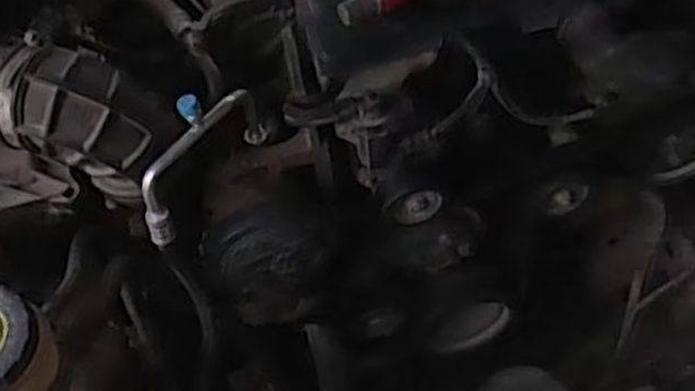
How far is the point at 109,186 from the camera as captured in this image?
72.9 cm

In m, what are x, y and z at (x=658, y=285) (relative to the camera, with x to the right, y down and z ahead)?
(0.468, 0.135, 1.230)

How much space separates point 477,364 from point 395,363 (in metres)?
0.13

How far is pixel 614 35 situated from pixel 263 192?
0.36 meters

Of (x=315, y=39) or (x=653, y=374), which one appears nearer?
(x=315, y=39)

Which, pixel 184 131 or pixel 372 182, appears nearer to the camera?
pixel 184 131

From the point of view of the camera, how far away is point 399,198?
81.2 cm

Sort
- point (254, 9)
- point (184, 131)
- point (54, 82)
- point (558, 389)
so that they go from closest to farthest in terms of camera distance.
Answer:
point (54, 82) < point (184, 131) < point (254, 9) < point (558, 389)

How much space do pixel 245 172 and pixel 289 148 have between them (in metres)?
0.05

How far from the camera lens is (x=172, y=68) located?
848mm

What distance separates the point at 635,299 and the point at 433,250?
1.485 feet

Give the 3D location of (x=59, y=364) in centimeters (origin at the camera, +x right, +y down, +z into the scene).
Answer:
(-24.6, 14.4, 69.5)

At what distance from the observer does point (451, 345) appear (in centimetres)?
107.7

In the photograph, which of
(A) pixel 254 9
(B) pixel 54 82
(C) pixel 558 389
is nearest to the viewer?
(B) pixel 54 82

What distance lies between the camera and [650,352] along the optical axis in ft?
3.95

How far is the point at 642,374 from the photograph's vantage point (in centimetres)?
121.5

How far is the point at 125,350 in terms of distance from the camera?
3.095 ft

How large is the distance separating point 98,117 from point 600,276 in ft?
3.01

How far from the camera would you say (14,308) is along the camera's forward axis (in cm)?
62.3

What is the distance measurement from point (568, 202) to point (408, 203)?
0.20 metres

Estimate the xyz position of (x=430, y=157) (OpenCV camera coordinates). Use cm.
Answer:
(8.2, -3.7, 80.1)

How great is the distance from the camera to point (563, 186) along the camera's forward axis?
0.90m

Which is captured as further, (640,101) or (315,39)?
(640,101)
